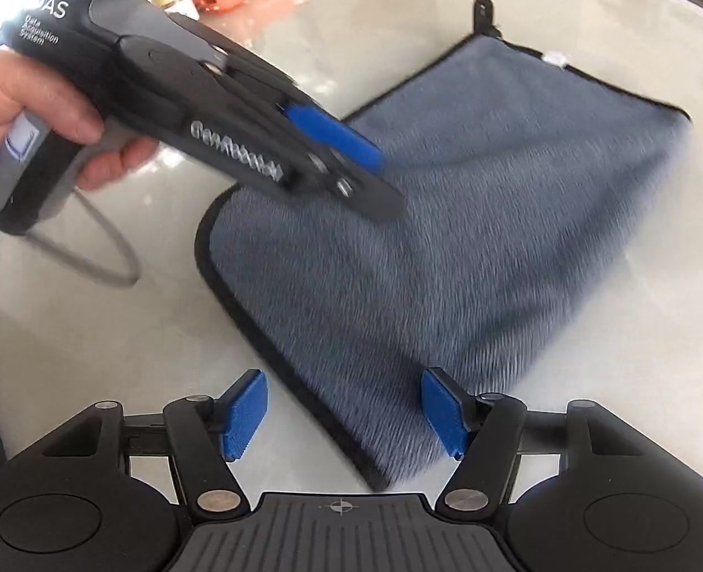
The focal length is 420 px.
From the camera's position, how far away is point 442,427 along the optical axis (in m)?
0.11

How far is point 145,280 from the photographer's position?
24.6 centimetres

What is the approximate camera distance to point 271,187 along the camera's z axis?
5.65 inches

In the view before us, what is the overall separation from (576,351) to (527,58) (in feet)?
0.73

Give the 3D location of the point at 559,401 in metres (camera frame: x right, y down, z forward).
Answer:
(0.089, 0.049, 0.157)

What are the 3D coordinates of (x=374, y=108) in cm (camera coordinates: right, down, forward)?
(1.6, -12.0, 26.4)

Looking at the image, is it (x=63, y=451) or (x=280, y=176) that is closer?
(x=63, y=451)

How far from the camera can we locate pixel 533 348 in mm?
162

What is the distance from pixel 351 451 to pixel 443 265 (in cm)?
9.2

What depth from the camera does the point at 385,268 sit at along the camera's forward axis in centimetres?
19.4

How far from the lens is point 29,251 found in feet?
1.01

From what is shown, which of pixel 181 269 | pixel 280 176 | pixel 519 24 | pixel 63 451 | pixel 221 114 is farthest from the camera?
pixel 519 24

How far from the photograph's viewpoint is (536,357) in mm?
163

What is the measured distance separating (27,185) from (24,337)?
7.29 inches

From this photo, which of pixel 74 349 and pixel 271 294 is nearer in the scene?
pixel 271 294

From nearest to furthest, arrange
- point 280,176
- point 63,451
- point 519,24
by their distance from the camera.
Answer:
point 63,451 → point 280,176 → point 519,24

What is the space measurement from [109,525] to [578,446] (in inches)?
3.19

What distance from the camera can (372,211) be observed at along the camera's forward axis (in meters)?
0.18

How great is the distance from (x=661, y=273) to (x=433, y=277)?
0.406 ft

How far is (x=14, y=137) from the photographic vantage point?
12.1cm

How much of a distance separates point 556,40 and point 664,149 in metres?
0.18

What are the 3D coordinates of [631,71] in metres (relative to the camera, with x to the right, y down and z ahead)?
(0.235, -0.179, 0.257)

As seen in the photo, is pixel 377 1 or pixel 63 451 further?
pixel 377 1
